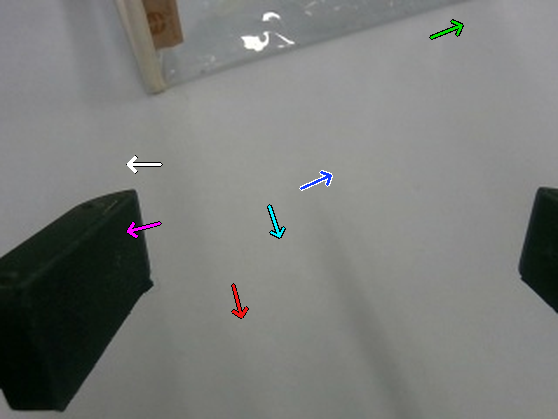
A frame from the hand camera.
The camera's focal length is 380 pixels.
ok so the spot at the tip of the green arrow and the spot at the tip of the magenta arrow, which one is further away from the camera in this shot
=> the spot at the tip of the green arrow
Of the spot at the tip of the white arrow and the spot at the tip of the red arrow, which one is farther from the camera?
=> the spot at the tip of the white arrow
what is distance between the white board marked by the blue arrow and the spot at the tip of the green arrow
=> roughly 14.5cm
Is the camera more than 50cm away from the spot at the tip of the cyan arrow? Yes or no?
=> no
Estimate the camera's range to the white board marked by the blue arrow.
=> roughly 21.0cm
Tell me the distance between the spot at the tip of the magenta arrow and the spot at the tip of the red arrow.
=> roughly 11.3cm
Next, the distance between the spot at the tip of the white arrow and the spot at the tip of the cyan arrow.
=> roughly 9.7cm
